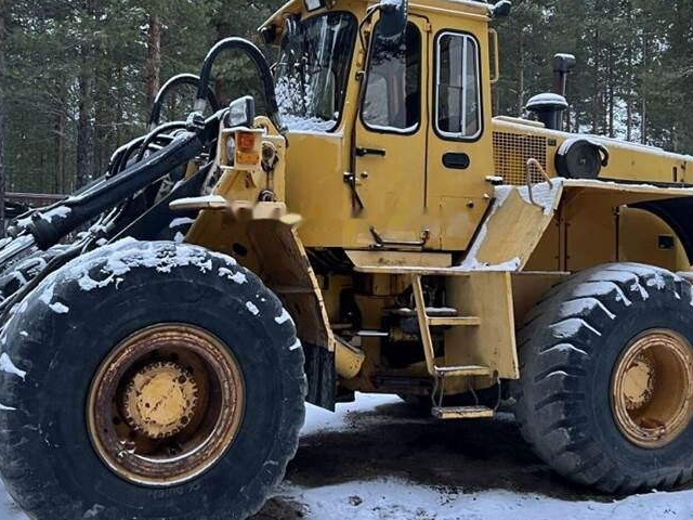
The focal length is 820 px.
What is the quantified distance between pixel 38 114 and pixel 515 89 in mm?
15633

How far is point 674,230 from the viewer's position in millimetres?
6366

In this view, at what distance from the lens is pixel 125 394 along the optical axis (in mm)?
3949

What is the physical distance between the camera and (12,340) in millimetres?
3632

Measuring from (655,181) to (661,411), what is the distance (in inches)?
68.6

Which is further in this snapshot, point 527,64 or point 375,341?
point 527,64

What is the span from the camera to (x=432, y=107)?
17.4 ft

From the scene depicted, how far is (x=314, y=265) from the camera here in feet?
17.5

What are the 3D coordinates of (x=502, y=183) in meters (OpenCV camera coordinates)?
(1.07, -0.52, 5.60)

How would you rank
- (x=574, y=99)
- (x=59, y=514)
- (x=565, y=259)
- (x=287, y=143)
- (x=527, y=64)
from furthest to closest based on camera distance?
(x=574, y=99), (x=527, y=64), (x=565, y=259), (x=287, y=143), (x=59, y=514)

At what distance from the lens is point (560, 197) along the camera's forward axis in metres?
5.21

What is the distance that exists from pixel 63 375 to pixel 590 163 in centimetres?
377

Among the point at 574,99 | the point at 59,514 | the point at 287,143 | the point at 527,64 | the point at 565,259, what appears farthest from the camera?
the point at 574,99

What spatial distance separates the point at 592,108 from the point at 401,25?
29688 millimetres

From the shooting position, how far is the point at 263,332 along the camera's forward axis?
161 inches

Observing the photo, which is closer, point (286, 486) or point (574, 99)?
point (286, 486)

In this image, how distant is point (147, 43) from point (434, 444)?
11.3 meters

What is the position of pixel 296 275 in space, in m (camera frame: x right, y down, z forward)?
(-0.29, 0.09, 4.77)

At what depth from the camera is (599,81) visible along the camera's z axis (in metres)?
31.2

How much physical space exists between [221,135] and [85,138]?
37.2 feet

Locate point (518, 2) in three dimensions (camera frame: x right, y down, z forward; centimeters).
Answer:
(520, -780, 2453)

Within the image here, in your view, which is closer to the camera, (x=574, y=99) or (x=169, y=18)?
(x=169, y=18)

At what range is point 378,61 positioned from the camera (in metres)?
5.14
